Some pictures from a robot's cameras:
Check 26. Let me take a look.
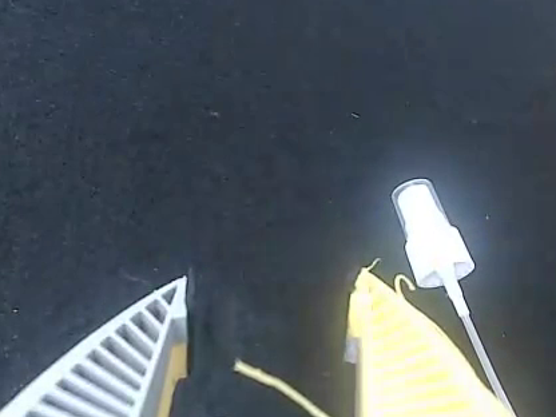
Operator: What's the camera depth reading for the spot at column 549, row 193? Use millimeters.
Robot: approx. 288 mm
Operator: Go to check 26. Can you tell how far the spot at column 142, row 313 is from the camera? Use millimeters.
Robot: approx. 117 mm
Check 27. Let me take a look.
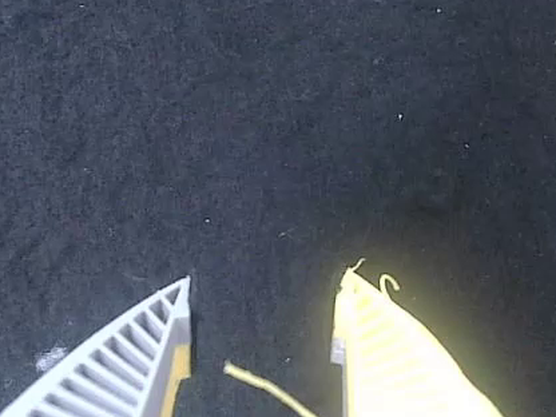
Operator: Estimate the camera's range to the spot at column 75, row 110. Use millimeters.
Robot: approx. 224 mm
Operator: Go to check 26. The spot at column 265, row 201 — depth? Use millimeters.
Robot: approx. 258 mm
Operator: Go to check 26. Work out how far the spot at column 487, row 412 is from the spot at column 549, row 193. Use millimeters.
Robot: approx. 223 mm
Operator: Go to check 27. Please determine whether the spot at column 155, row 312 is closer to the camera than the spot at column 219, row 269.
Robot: yes
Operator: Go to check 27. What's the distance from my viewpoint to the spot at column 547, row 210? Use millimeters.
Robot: approx. 225 mm
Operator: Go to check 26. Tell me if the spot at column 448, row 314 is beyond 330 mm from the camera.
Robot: no
